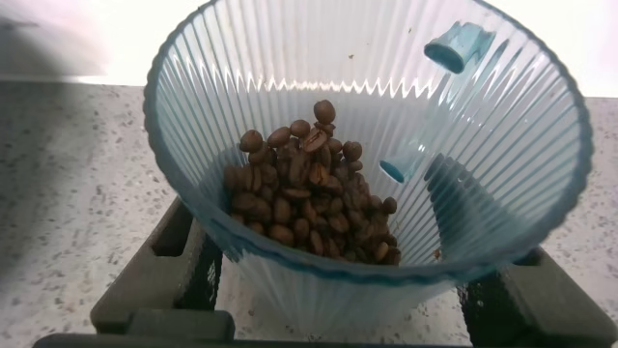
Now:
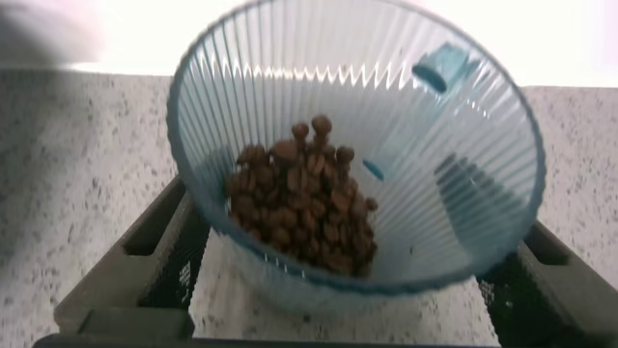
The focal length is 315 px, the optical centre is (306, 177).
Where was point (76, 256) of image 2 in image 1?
[81, 259]
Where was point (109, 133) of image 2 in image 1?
[113, 142]
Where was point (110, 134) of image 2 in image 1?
[114, 143]
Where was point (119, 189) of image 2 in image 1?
[122, 196]
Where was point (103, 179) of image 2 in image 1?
[107, 185]
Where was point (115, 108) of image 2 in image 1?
[119, 118]
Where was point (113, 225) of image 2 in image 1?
[116, 230]
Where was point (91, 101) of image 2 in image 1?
[96, 111]
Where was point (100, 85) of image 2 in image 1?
[106, 96]
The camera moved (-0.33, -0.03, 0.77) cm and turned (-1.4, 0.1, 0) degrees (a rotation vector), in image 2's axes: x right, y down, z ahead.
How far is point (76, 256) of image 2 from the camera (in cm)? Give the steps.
Match in image 1: (81, 259)
Lens distortion: small
With the camera's turn undone = (81, 259) rotated by (1.4, -0.1, 0) degrees = (82, 251)
Parallax in x = 82 − 76 = 6 px, too small to triangulate
Depth ≈ 14.7 cm
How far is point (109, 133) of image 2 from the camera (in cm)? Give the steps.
Match in image 1: (113, 142)
Lens distortion: small
With the camera's turn undone = (113, 142) rotated by (1.4, -0.1, 0) degrees = (112, 134)
Parallax in x = 112 − 109 = 3 px, too small to triangulate
Depth ≈ 18.1 cm
